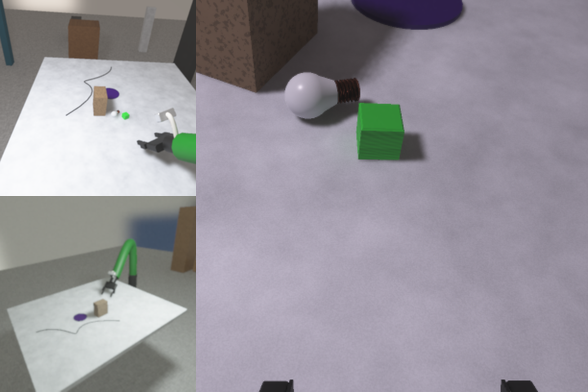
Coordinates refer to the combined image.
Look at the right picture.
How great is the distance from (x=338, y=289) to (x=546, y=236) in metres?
0.107

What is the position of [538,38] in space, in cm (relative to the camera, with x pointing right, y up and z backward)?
(11.5, 12.4, -36.8)

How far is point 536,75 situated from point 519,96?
0.033m

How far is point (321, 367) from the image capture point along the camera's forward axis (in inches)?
6.87

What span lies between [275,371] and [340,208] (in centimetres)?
8.4

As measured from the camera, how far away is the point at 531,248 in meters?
0.227

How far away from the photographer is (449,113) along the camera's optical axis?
28.9 cm

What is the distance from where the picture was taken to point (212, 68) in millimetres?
276

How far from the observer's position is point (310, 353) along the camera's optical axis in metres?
0.178

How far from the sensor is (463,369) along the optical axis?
18.2 cm

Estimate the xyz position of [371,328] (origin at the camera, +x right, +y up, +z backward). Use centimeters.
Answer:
(-0.9, -5.4, -18.8)

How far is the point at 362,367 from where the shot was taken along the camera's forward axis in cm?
17.7

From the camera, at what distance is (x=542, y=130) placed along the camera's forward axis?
290mm
